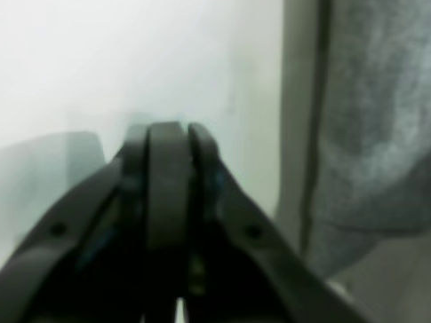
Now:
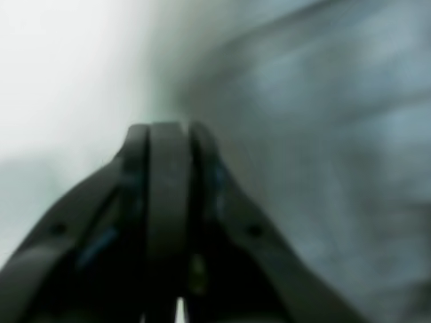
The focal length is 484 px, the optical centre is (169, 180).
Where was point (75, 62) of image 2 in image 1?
out of view
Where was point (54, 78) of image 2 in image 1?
out of view
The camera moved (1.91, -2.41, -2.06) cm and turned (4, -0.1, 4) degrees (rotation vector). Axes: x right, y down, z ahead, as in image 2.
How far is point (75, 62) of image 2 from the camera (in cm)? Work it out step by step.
Match in image 1: out of view, so can't triangulate
Depth ≈ 16.2 cm
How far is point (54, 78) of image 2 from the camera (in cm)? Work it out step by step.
Match in image 1: out of view, so can't triangulate
Depth ≈ 16.0 cm
